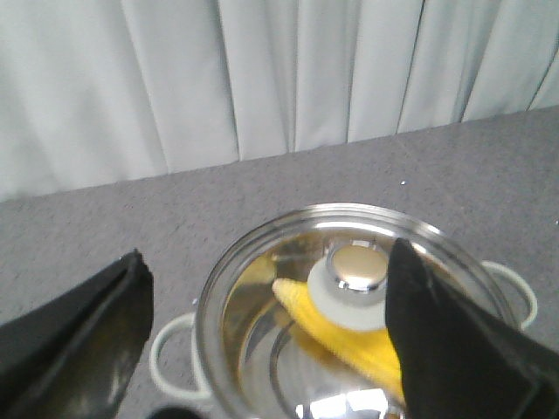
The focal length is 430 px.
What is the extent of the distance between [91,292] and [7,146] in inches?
23.75

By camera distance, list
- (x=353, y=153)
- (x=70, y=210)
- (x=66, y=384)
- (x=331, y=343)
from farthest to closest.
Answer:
(x=353, y=153) > (x=70, y=210) > (x=331, y=343) > (x=66, y=384)

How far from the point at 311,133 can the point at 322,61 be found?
125mm

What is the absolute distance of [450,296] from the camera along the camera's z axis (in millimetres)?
86

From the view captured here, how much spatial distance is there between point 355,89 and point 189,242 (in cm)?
34.3

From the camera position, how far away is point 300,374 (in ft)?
1.28

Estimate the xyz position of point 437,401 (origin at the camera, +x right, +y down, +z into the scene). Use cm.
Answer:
(3.1, 4.2, 8.6)

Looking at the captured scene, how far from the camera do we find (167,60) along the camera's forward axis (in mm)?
557

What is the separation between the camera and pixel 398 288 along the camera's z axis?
10.5 cm

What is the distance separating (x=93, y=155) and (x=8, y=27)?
0.20m

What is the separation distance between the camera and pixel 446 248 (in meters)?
0.37

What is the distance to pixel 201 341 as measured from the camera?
1.012 feet

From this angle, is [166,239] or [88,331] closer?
[88,331]

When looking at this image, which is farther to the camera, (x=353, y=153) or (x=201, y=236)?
(x=353, y=153)

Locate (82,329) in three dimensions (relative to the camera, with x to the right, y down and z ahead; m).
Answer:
(-0.035, 0.025, 0.077)

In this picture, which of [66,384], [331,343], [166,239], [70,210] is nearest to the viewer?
[66,384]

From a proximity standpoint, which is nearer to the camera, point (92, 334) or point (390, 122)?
point (92, 334)

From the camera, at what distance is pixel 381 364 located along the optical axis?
0.34 metres

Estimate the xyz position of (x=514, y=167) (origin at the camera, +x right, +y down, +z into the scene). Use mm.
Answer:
(364, -36, 672)

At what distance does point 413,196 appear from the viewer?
626mm

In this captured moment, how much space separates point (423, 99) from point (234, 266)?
1.653ft

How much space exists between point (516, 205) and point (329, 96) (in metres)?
0.31

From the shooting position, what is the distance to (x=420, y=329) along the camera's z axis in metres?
0.09
